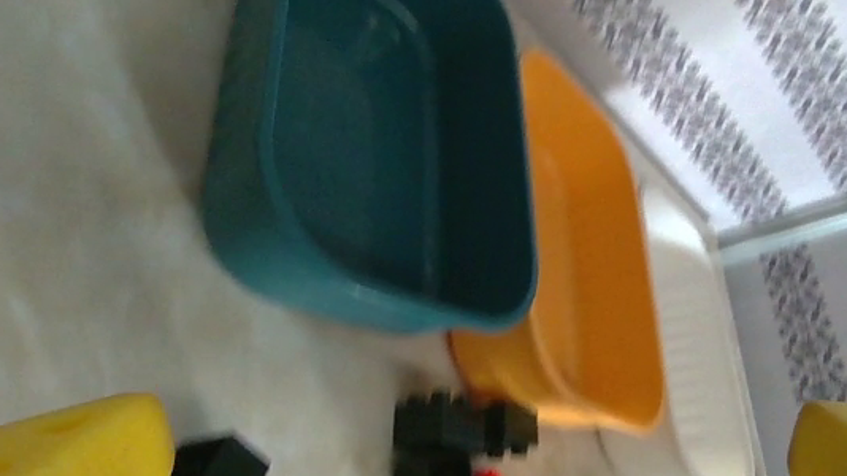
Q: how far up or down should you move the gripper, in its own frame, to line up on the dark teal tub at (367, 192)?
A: 7.0 cm down.
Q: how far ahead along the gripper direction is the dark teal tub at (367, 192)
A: 23.2 cm.
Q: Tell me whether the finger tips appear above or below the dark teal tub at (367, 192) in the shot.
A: Below.
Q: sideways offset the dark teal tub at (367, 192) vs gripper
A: 6.0 cm left.
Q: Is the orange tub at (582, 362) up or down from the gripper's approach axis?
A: Down.
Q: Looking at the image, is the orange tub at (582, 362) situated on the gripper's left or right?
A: Right.
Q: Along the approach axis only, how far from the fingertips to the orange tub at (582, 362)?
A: 28.5 cm.
